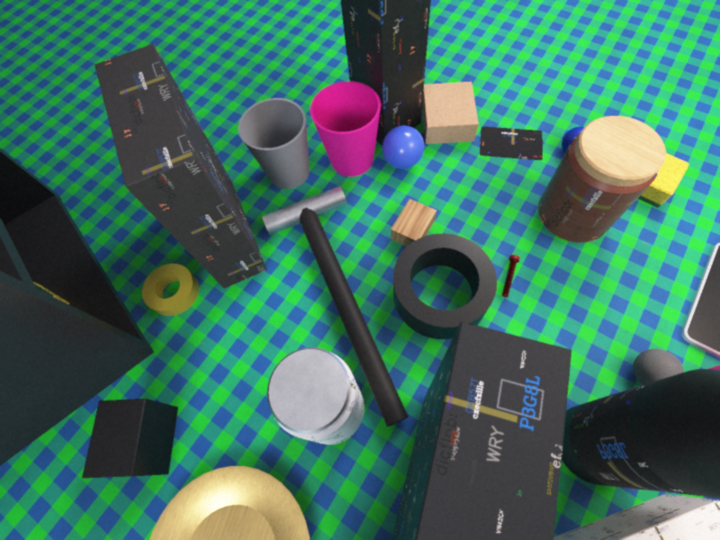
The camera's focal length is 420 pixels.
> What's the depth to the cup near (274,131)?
56.9 centimeters
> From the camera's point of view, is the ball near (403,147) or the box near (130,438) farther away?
the ball
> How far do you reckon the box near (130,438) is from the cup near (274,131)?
40.3 centimeters
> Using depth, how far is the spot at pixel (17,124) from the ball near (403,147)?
63.9 centimeters
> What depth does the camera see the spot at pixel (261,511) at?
41.6 centimeters
